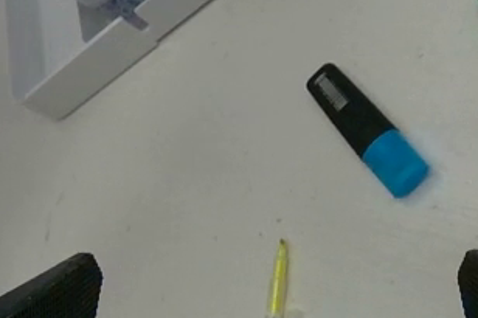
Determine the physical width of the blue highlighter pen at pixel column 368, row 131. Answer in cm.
Roughly 2.5 cm.

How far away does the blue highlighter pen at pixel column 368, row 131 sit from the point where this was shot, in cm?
Roughly 35.4 cm.

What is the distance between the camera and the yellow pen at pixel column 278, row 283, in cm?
Roughly 37.1 cm.

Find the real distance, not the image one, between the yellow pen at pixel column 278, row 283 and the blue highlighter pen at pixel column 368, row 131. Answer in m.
Roughly 0.106 m.

